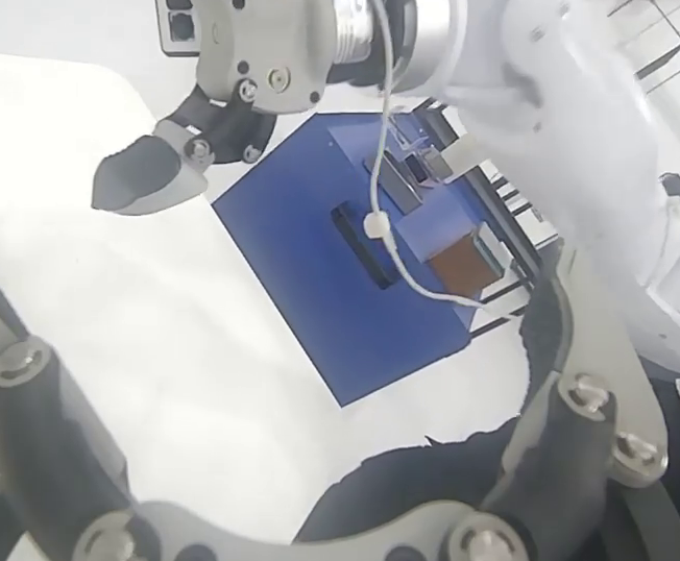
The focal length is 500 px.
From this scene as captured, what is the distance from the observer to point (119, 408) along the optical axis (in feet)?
1.388

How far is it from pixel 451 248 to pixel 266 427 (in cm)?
39.9

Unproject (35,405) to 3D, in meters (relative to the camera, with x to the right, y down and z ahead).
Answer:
(-0.044, 0.018, 0.071)

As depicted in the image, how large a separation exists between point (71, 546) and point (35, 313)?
0.402 meters

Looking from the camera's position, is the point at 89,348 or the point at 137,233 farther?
the point at 137,233

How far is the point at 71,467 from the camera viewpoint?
0.068 metres

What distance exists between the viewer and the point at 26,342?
79 mm

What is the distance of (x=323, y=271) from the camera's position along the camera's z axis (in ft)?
2.456

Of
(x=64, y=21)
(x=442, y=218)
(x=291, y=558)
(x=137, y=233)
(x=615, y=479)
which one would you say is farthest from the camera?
(x=64, y=21)

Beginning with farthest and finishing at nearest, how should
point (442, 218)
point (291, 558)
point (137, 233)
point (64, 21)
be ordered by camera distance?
1. point (64, 21)
2. point (442, 218)
3. point (137, 233)
4. point (291, 558)

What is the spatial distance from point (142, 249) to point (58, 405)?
1.601 feet

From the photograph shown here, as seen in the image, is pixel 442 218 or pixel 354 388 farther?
pixel 442 218

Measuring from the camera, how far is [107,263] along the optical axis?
0.482 m

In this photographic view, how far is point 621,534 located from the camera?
0.084 meters

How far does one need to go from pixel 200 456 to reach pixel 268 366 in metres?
0.151

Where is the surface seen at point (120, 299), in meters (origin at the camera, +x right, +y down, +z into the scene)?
(-0.212, 0.019, 0.473)

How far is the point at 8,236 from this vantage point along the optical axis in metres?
0.410

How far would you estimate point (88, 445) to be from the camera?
2.83 inches

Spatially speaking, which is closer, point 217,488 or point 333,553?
point 333,553

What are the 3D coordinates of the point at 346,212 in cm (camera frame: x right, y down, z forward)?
(1.0, -9.9, 72.3)

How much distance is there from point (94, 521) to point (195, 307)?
0.503 metres

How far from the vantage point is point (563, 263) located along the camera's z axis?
0.395 ft

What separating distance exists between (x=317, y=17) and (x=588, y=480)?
20.2cm
